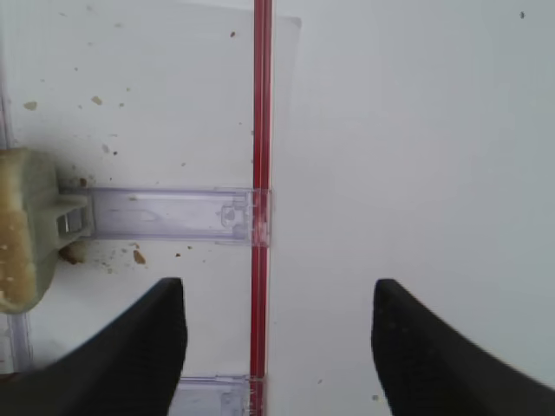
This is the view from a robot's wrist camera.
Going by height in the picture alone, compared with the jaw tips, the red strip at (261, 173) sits higher.
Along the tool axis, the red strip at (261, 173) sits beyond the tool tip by 15.8 centimetres.
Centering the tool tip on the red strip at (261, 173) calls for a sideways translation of 1.1 centimetres left.
